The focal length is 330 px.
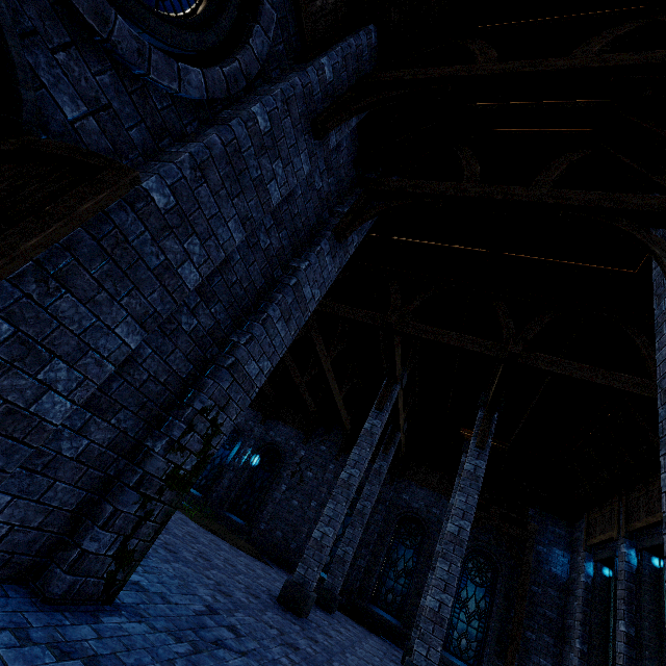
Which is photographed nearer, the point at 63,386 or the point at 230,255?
the point at 63,386

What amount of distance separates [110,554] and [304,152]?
4.86 m

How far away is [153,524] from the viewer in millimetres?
3584

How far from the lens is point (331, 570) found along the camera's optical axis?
37.8 ft

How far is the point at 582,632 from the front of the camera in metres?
10.9

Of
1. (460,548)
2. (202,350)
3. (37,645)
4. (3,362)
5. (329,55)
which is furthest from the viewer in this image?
(460,548)

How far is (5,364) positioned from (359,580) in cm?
1618

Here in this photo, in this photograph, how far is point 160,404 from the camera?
3.62 metres

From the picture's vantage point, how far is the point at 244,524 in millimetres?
16203

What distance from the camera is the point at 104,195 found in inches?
81.0

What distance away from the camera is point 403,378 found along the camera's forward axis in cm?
1114

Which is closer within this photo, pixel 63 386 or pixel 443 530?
pixel 63 386

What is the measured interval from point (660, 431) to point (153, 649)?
538 cm

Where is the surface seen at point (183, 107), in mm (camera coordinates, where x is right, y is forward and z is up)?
(-1394, 3109, 2104)

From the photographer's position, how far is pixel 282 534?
15.9 meters

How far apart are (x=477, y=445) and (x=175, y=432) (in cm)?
832

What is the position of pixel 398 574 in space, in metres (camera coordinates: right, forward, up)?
(2.82, 14.42, -10.48)

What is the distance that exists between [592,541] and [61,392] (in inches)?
637

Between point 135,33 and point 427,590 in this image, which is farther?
point 427,590

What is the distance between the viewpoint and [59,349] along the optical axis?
2.37 m

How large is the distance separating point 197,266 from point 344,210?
325cm

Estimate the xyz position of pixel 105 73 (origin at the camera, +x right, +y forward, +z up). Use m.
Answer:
(-1.72, 2.52, 1.96)

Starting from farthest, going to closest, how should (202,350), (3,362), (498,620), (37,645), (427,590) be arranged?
1. (498,620)
2. (427,590)
3. (202,350)
4. (37,645)
5. (3,362)
